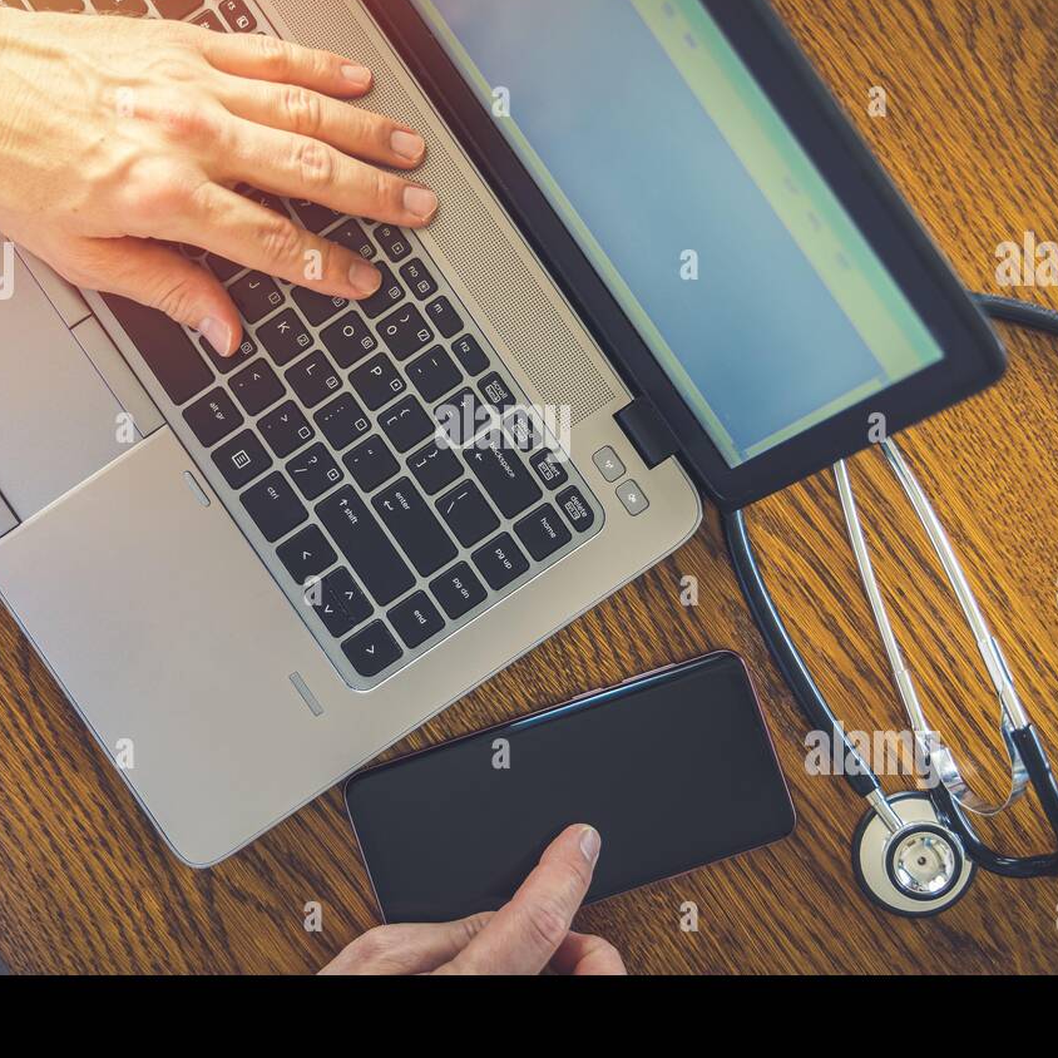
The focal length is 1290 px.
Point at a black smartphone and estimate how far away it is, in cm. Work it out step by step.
Location: (573, 771)
Edge pixels: (361, 849), (769, 745)
Size in pixels = sqrt((769 - 361)^2 + (849 - 745)^2) = 421 px
True size: about 15.7 cm
Distance = focal length * true size / size in pixels = 1290 * 15.7 / 421 = 48.1 cm
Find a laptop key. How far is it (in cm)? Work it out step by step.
Location: (365, 544)
Edge pixels: (330, 495), (399, 594)
Size in pixels = sqrt((399 - 330)^2 + (594 - 495)^2) = 121 px
True size: about 4.2 cm
Distance = focal length * true size / size in pixels = 1290 * 4.2 / 121 = 44.8 cm
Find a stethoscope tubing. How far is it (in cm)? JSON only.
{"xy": [1031, 735], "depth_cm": 44.6}
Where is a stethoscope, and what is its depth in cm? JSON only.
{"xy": [944, 810], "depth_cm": 47.7}
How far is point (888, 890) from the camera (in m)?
0.482
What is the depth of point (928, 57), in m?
0.479
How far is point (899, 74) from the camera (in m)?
0.479
